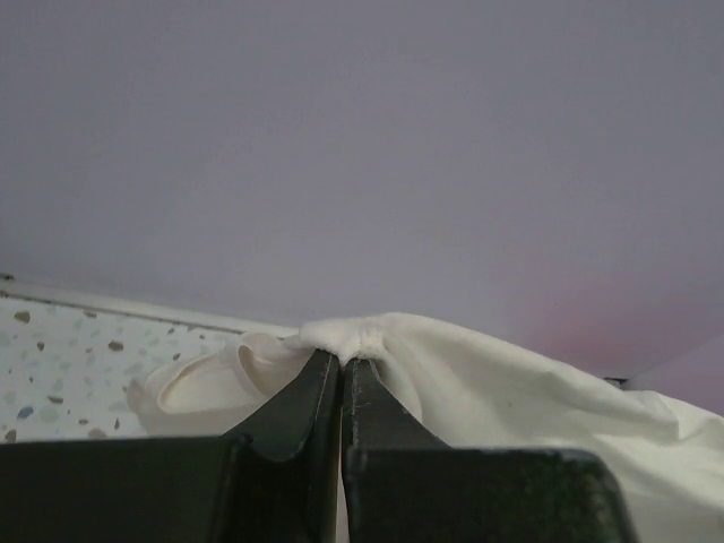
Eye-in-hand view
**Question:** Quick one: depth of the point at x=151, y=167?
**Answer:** 0.445m

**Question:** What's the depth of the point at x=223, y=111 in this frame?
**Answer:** 0.396m

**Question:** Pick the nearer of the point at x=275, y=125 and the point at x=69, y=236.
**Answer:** The point at x=275, y=125

